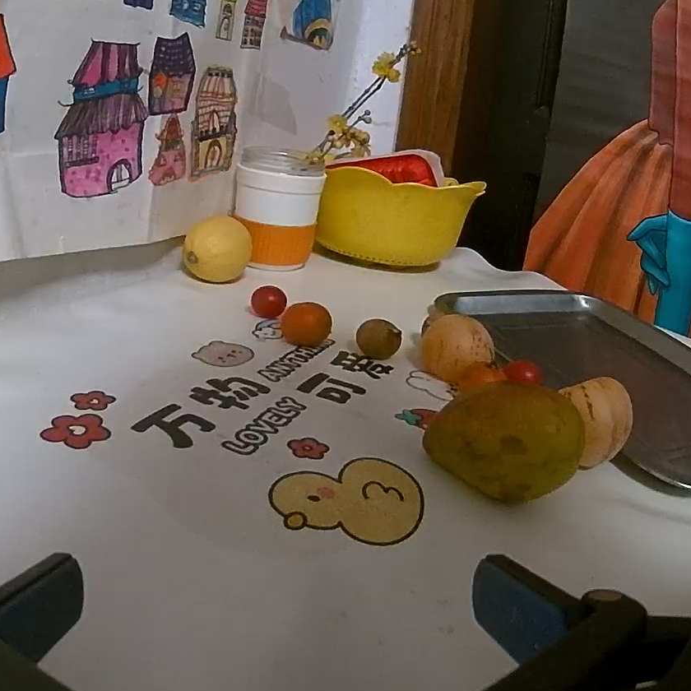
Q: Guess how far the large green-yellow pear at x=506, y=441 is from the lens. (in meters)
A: 0.232 m
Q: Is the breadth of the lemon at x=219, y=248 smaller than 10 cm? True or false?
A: True
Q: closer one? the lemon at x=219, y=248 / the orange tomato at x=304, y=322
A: The orange tomato
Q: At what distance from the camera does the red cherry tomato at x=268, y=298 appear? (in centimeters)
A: 42.5 cm
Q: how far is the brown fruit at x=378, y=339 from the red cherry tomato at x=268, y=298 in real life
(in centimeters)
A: 9.1 cm
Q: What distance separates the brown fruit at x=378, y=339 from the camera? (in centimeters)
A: 37.7 cm
